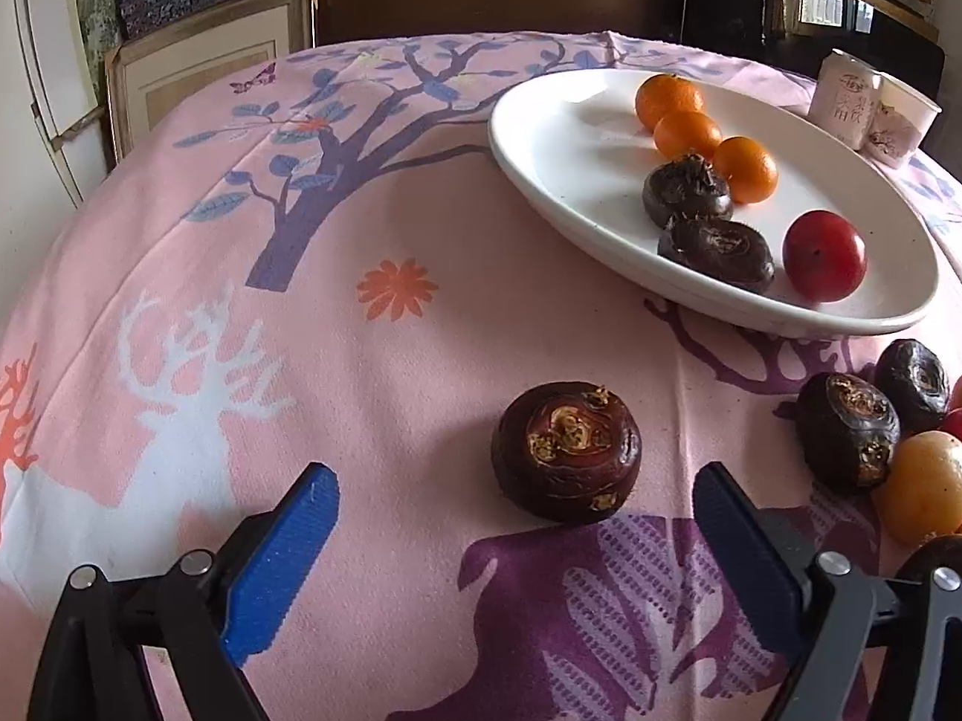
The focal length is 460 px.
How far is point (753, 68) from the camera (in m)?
0.44
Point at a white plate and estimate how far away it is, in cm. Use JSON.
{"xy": [572, 141], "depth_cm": 24.4}
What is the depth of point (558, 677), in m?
0.09
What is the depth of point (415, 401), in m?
0.14
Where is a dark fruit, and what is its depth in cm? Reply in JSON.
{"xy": [567, 440], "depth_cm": 11.6}
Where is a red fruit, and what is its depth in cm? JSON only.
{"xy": [824, 249], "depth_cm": 14.7}
